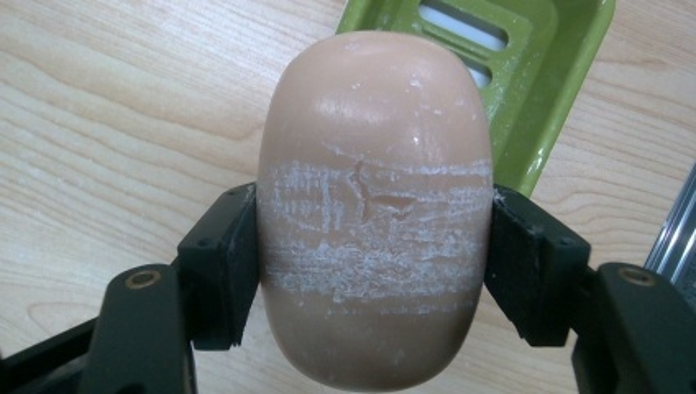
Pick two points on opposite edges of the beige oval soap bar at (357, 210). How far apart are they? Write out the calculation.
Physical span ≈ 4.9 cm
Edge pixels: (258, 210), (489, 210)
Span in pixels = 489 - 258 = 231 px
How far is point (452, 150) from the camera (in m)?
0.067
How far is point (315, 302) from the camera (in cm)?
7.0
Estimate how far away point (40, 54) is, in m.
0.165
